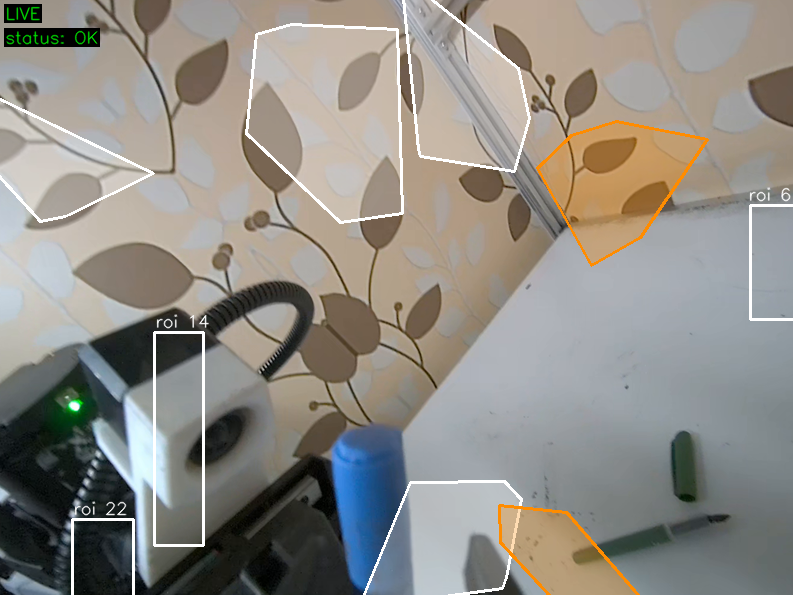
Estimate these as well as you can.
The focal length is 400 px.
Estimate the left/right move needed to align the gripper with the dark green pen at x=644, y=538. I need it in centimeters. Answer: right 20.0
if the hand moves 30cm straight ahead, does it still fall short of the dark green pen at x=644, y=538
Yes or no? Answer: no
